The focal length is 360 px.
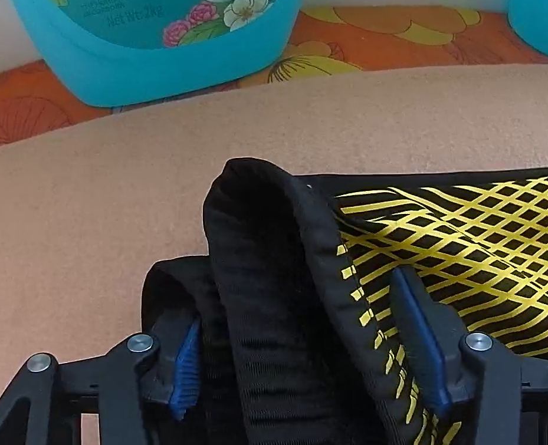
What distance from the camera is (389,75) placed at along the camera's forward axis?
18.6 cm

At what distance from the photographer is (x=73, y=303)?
12.5 cm

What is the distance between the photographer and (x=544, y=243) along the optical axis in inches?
4.92

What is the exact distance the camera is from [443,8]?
23.7 cm

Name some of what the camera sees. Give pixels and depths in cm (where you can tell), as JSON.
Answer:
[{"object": "orange floral cloth", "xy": [375, 39], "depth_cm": 20.9}, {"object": "gathered elastic waistband", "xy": [256, 258]}, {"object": "peach mat", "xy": [20, 234], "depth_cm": 13.8}]

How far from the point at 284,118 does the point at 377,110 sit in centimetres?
4.8

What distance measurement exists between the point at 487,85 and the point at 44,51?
0.255 m

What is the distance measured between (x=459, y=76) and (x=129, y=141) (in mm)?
192

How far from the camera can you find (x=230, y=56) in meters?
0.171

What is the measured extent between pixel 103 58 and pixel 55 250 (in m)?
0.092

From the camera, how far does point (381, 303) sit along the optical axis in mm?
116

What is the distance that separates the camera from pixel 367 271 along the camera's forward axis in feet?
0.398

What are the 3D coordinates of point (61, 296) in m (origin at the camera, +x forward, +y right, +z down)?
(0.126, -0.086, 0.032)

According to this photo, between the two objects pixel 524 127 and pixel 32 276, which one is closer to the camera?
pixel 32 276

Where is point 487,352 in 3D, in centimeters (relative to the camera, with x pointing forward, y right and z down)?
(7.1, 4.9, 3.3)

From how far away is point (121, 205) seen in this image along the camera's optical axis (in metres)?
0.146

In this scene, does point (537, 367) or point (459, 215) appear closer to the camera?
point (537, 367)

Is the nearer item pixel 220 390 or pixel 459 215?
pixel 220 390
